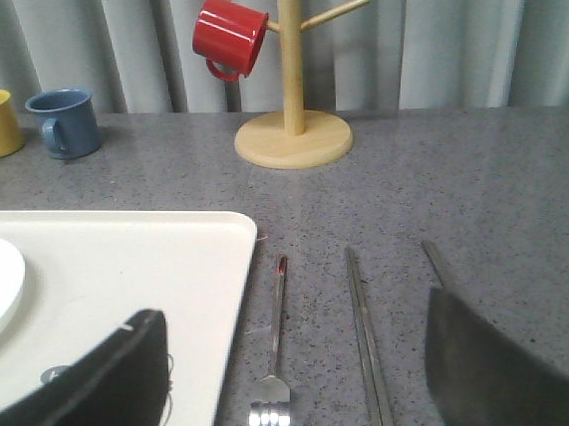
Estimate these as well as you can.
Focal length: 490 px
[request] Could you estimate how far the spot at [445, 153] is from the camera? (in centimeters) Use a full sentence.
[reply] The spot at [445, 153] sits 57.3 cm from the camera.
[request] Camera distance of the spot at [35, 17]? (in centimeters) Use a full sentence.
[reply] The estimated depth of the spot at [35, 17] from the camera is 67.8 cm.
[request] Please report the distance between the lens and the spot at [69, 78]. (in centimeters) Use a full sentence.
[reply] In this image, the depth of the spot at [69, 78] is roughly 72.9 cm.
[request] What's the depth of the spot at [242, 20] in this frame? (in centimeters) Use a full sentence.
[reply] Relative to the camera, the spot at [242, 20] sits at a depth of 52.8 cm.
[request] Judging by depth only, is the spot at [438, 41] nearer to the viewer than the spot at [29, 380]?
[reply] No.
